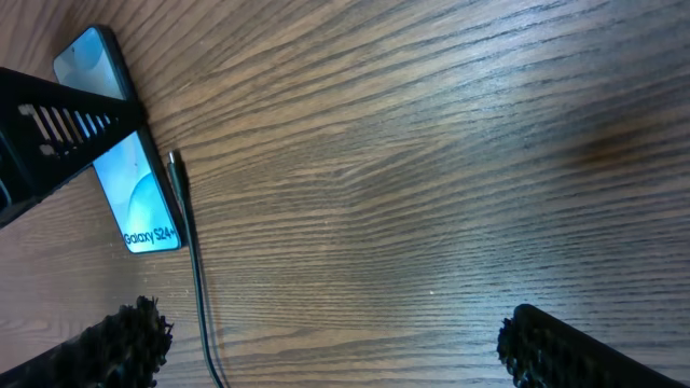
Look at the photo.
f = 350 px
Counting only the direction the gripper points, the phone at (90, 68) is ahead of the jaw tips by 6.8 inches.
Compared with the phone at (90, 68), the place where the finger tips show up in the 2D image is lower.
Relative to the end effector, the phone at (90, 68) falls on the left.
